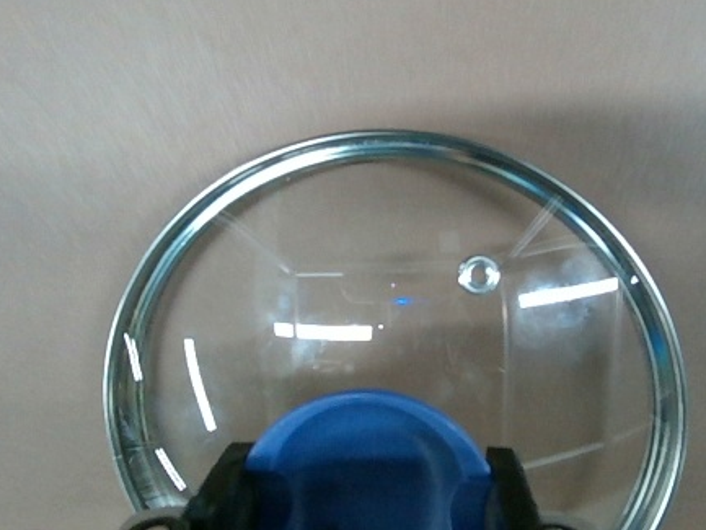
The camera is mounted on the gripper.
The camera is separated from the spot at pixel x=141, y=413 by 7.9 inches.
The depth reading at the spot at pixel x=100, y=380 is 8.3 inches.
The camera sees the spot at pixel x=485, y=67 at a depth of 7.2 inches.
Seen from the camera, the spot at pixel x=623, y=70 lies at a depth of 7.1 inches.
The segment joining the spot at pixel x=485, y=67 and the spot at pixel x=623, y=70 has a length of 1.6 inches.
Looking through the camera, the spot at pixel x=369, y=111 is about 7.4 inches away.
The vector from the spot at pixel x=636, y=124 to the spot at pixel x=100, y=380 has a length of 7.3 inches.
